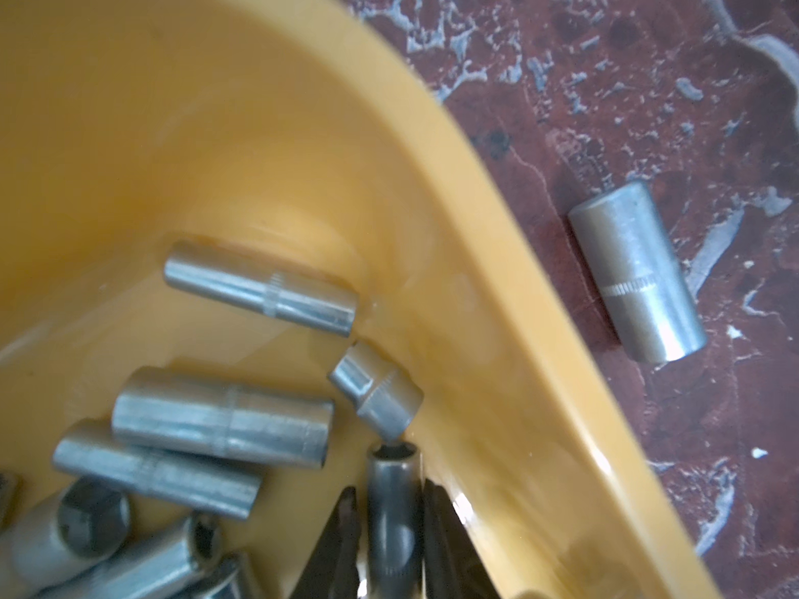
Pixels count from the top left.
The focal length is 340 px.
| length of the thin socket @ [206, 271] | 1.8 inches. |
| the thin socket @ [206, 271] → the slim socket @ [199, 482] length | 1.9 inches. |
